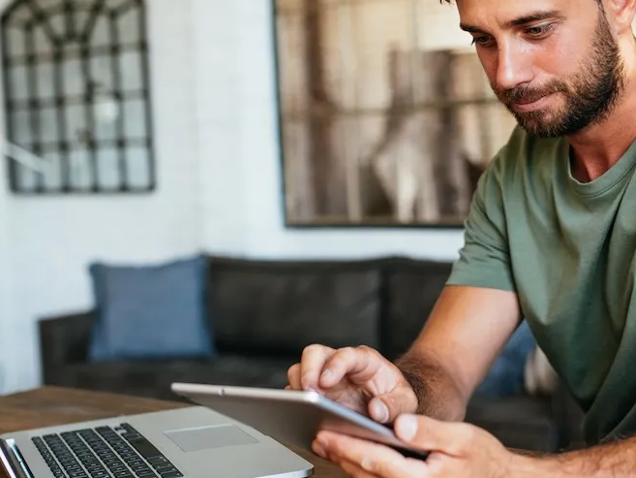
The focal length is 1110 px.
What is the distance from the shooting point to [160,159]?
504 centimetres

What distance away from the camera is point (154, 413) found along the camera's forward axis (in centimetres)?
165

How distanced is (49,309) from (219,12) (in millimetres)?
1956

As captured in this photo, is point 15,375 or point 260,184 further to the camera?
point 15,375

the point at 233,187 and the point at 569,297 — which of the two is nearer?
the point at 569,297

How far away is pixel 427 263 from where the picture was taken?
3.86 metres

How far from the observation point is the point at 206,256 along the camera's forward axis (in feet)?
14.6

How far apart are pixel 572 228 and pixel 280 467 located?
0.57 metres

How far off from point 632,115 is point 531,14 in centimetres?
23

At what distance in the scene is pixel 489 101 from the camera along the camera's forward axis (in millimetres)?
3860

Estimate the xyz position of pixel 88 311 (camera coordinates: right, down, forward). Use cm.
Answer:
(-89, 28, 439)

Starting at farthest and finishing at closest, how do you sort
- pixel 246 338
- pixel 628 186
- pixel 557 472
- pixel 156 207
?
1. pixel 156 207
2. pixel 246 338
3. pixel 628 186
4. pixel 557 472

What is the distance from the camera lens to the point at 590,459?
1125mm

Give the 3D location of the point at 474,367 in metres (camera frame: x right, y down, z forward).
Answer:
(0.23, 0.19, 1.66)

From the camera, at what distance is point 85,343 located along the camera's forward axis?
431 cm

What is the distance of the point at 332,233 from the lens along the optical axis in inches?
173

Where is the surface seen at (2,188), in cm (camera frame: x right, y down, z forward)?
(-161, -26, 575)

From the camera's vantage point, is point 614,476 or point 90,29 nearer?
point 614,476

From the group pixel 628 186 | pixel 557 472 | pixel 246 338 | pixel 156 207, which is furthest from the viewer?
pixel 156 207

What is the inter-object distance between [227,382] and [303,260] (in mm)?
638

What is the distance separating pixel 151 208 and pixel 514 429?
2495 mm

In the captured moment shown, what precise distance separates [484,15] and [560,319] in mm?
464

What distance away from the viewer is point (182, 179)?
4.98 metres
